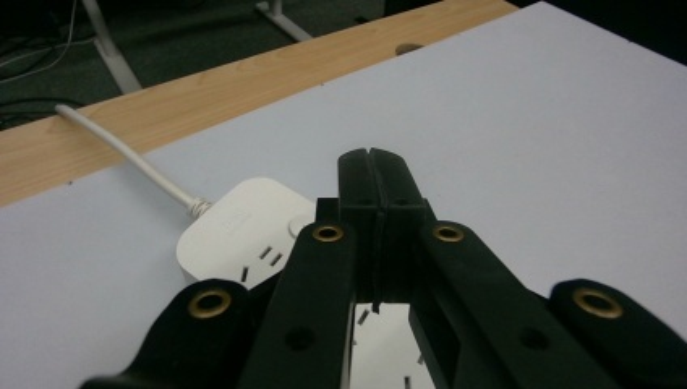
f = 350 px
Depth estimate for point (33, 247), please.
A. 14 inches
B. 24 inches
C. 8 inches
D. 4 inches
C. 8 inches
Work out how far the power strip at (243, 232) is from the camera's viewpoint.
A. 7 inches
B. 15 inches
A. 7 inches
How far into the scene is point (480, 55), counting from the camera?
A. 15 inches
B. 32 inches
A. 15 inches
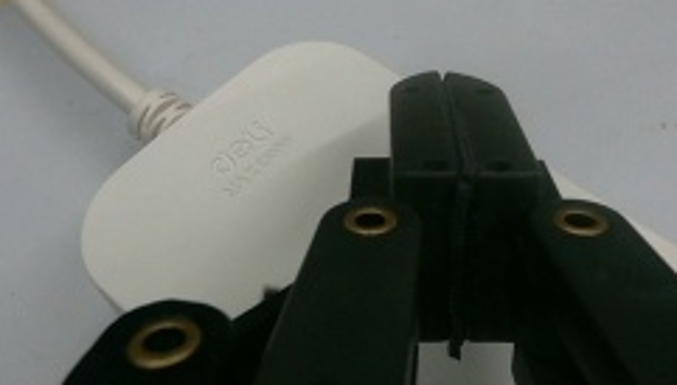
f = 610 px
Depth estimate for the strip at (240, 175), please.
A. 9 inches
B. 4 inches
B. 4 inches
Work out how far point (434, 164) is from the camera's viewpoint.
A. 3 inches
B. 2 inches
A. 3 inches
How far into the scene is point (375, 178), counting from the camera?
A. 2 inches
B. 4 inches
B. 4 inches
